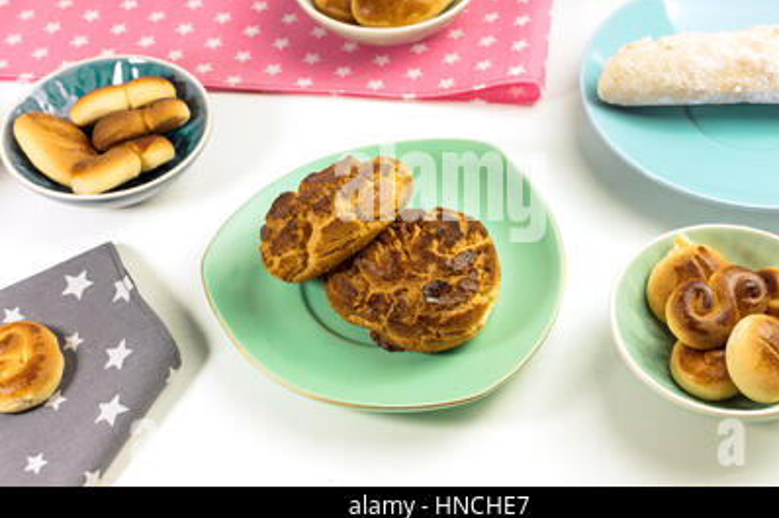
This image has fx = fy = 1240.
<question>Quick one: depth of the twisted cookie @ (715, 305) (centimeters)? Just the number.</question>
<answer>64.1</answer>
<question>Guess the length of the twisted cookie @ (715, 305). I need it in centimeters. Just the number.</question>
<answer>5.4</answer>
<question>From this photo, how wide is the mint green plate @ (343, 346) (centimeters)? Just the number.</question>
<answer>19.5</answer>
